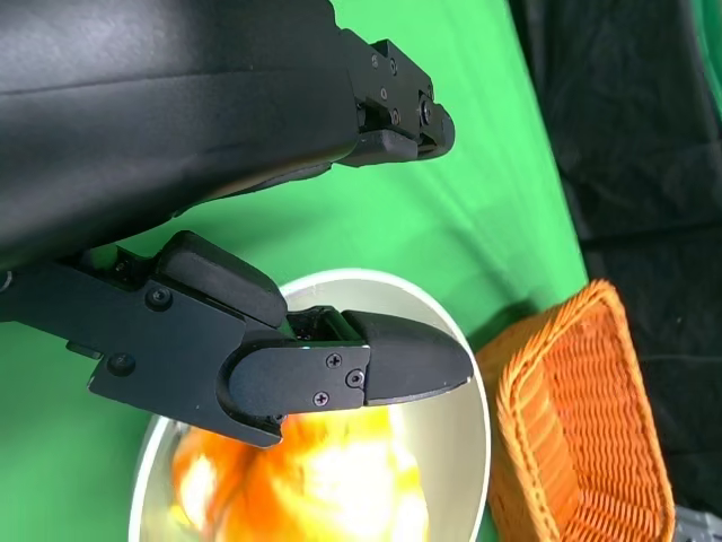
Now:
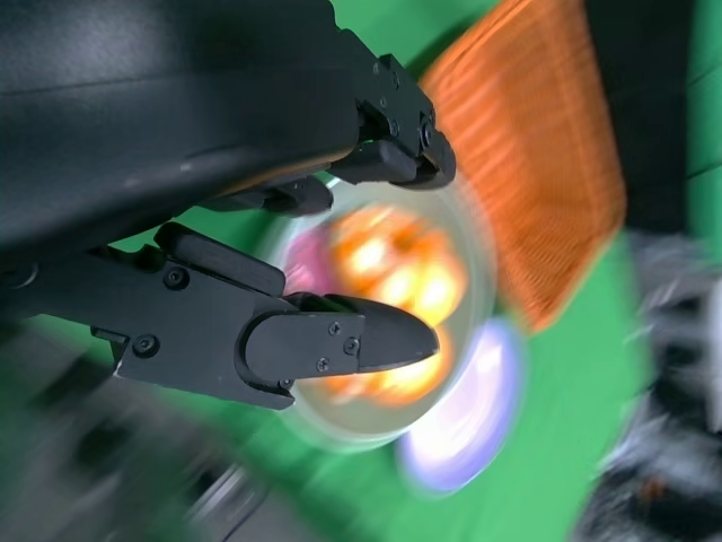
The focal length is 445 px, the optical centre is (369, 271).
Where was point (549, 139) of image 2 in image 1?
[611, 419]
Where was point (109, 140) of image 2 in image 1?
on the gripper
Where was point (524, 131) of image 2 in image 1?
[583, 405]
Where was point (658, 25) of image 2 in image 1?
[693, 298]
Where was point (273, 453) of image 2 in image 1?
out of view
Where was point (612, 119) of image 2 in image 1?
[650, 373]
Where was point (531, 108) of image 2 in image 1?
[593, 386]
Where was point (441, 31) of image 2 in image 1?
[508, 303]
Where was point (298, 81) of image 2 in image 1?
on the gripper
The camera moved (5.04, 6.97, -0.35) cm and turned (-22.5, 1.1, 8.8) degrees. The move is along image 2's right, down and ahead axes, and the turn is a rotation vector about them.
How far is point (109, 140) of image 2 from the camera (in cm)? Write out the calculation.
Match in image 1: it moves with the camera, so can't triangulate
Estimated depth ~ 5.2 cm
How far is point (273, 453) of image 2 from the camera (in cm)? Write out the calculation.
Match in image 1: out of view, so can't triangulate
Estimated depth ~ 37.5 cm
